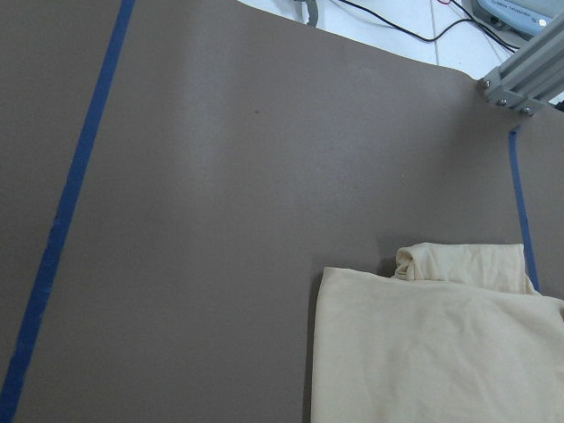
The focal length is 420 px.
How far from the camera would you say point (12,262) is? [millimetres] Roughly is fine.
Maybe 251 mm.
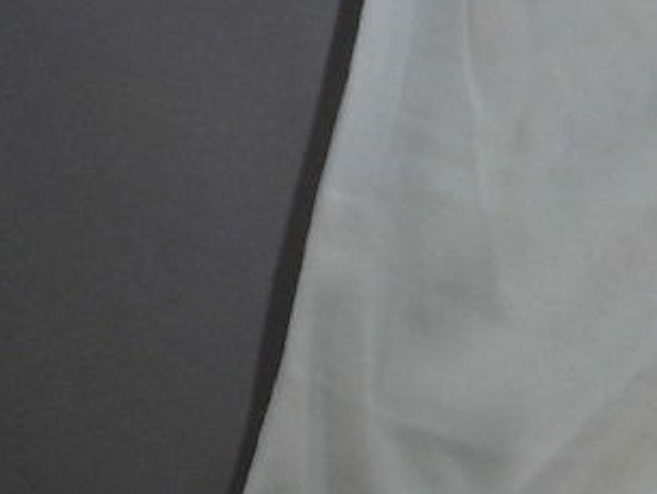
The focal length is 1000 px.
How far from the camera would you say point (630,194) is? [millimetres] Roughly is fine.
Maybe 178 mm.
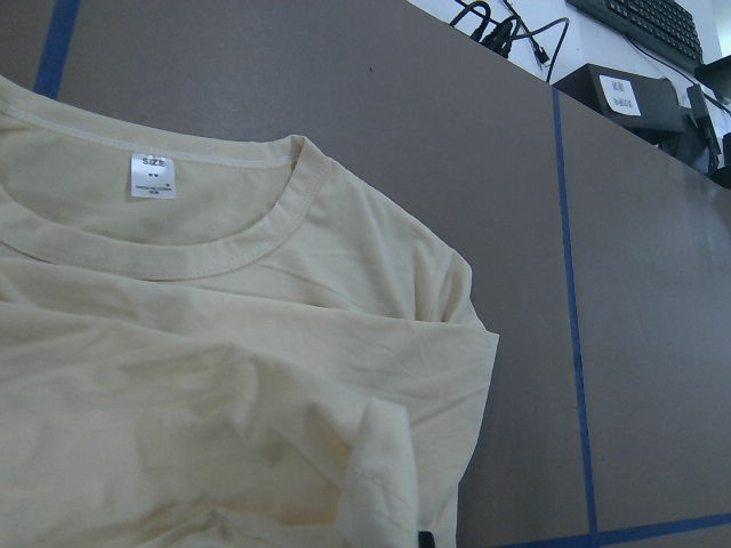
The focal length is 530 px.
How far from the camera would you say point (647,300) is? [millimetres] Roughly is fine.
Maybe 525 mm.
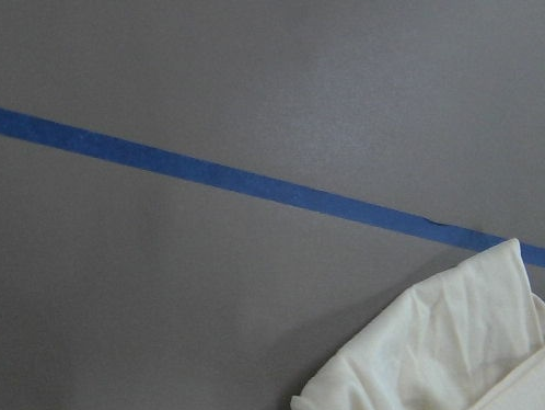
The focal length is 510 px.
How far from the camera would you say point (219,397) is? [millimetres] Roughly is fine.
Maybe 186 mm.
